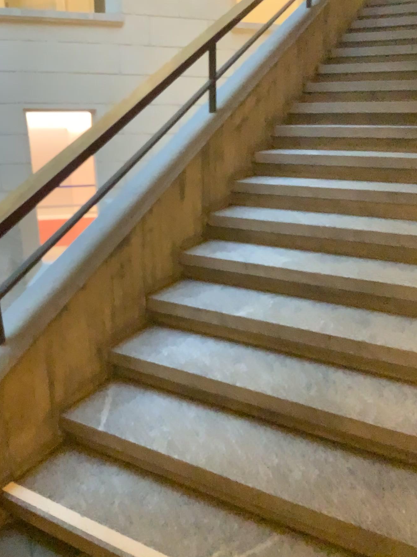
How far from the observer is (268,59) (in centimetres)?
360

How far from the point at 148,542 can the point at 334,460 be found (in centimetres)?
70

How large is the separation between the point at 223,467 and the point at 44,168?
131 cm

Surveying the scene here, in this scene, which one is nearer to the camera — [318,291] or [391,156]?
[318,291]

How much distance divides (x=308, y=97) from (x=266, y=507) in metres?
3.29

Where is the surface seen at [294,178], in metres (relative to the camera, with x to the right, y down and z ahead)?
(0.54, -0.63, 3.17)

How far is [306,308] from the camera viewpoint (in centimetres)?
234

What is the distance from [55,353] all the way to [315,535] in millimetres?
1157

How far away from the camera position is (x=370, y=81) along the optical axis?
13.0ft

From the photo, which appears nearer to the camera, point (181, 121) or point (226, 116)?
point (181, 121)

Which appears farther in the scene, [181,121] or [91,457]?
[181,121]

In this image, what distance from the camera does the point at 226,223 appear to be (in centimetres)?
302

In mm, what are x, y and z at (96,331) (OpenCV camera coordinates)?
(-496, 236, 2243)

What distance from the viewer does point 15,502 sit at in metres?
1.85

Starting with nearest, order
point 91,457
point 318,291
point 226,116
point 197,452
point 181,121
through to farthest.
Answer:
1. point 197,452
2. point 91,457
3. point 318,291
4. point 181,121
5. point 226,116

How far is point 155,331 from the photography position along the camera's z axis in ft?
8.20

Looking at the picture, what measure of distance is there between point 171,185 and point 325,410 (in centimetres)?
138

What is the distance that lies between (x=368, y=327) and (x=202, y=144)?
4.60ft

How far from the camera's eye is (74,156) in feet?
6.82

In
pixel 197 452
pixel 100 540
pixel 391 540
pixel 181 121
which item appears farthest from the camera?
pixel 181 121

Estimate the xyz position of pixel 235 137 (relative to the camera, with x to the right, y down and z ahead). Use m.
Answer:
(0.17, -0.88, 3.18)

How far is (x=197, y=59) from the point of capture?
111 inches

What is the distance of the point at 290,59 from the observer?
150 inches
